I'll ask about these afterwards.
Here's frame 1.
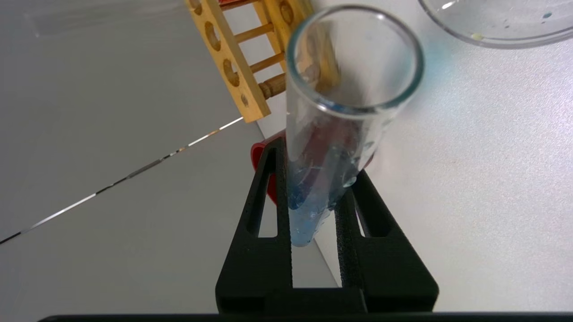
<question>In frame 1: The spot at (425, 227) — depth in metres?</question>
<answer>~0.270 m</answer>
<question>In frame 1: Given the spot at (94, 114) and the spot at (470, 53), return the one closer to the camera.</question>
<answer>The spot at (470, 53)</answer>
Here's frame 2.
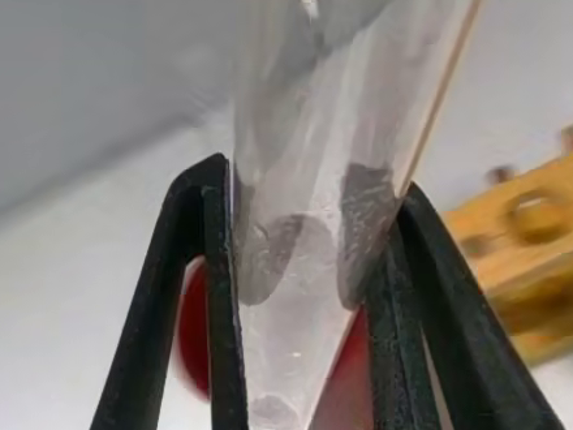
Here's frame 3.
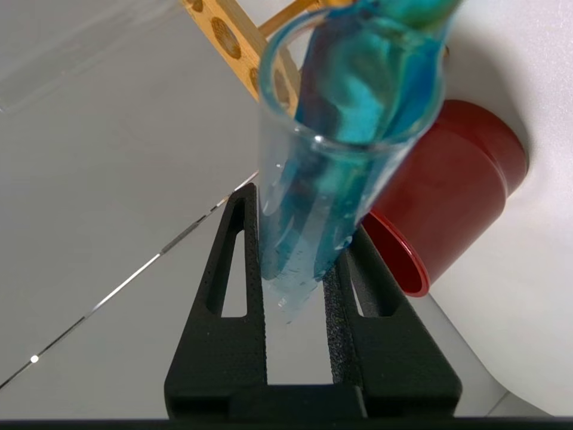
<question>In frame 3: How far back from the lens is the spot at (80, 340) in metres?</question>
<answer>~0.363 m</answer>
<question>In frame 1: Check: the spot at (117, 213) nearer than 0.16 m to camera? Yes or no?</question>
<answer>No</answer>
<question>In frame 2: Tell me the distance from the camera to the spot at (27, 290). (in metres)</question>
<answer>~0.492 m</answer>
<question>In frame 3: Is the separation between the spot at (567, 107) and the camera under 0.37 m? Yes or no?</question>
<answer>Yes</answer>
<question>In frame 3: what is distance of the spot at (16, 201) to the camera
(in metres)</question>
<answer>~0.340 m</answer>
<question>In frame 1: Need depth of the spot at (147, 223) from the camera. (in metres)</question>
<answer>~0.395 m</answer>
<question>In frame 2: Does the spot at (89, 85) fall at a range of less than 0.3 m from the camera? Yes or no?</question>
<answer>No</answer>
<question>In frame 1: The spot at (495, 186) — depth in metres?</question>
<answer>~0.194 m</answer>
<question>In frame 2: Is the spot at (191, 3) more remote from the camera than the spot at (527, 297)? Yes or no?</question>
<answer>Yes</answer>
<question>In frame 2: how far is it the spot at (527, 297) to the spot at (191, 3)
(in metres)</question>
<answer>~0.229 m</answer>
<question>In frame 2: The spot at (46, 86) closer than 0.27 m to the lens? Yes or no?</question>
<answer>No</answer>
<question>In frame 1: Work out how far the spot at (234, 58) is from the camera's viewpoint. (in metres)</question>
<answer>~0.210 m</answer>
